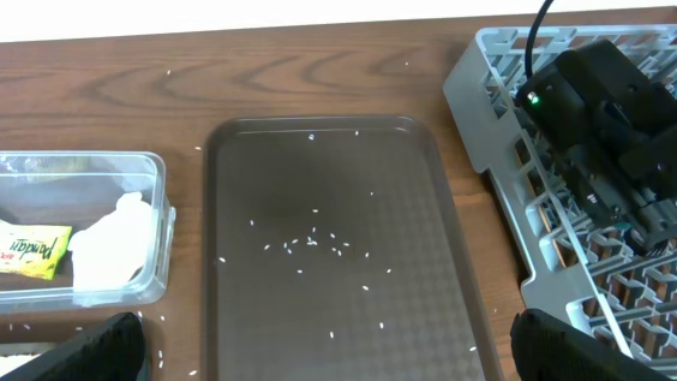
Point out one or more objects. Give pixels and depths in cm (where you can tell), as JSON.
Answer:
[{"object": "brown tray", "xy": [424, 216], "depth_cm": 48.5}, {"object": "clear tub", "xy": [165, 236]}]

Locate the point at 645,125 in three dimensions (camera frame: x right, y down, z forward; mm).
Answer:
(201, -43, 259)

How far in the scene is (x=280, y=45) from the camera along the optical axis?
1.918ft

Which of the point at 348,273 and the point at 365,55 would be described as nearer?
the point at 348,273

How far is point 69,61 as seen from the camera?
1.676 ft

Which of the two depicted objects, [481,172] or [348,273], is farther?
[481,172]

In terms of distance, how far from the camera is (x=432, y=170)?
518 millimetres

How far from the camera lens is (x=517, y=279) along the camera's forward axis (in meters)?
0.47

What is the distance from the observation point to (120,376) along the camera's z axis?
0.08 meters

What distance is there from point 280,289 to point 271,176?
0.14 metres

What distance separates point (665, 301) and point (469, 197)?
26.0 centimetres

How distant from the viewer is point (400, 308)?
1.407 ft

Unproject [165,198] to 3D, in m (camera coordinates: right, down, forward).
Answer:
(-0.171, 0.008, 0.379)

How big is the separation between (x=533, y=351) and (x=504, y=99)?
1.435ft

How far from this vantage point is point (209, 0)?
53.7 cm

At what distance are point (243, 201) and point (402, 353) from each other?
0.24m

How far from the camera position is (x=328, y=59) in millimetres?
586

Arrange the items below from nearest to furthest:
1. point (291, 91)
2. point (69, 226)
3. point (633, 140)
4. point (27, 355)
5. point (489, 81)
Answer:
point (633, 140), point (27, 355), point (69, 226), point (489, 81), point (291, 91)
